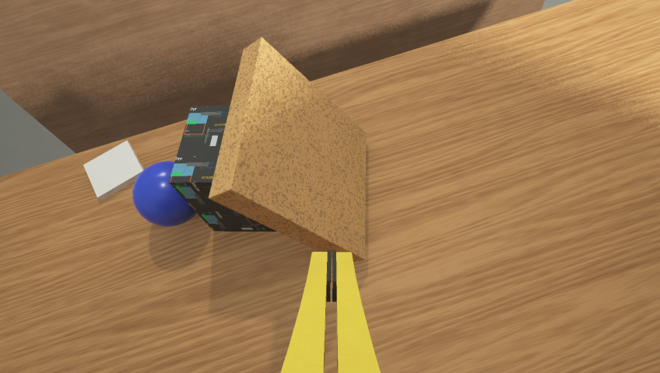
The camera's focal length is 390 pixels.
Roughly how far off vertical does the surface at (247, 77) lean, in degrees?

58

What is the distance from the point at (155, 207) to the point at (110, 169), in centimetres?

13.3

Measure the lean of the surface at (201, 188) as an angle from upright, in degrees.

0

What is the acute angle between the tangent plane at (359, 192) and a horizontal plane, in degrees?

58

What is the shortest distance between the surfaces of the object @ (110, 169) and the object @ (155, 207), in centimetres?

4.3

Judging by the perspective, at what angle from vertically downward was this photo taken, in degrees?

30

